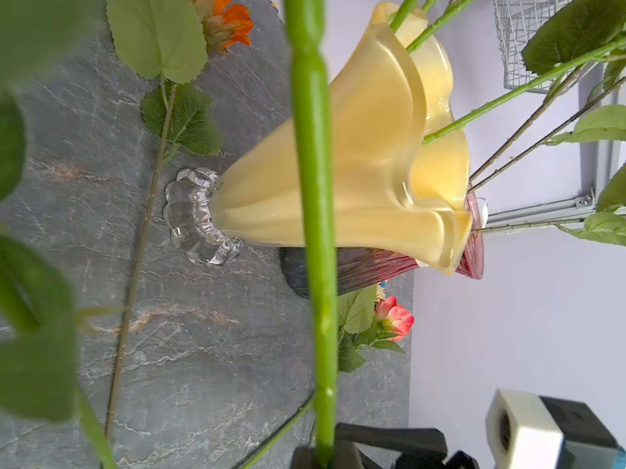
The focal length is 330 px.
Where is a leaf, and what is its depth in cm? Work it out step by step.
Position in the image: (156, 28)
Edges: (112, 34), (203, 34)
Size in pixels = 203 − 112 = 91 px
Actual size ≈ 7.0 cm
Depth = focal length × actual size ÷ size in pixels = 330 × 7.0 ÷ 91 = 25.4 cm
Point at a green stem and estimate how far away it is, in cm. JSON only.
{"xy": [284, 429], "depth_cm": 37.6}
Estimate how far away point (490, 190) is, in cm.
74.0
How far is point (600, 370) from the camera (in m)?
0.582
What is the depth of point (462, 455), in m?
0.201
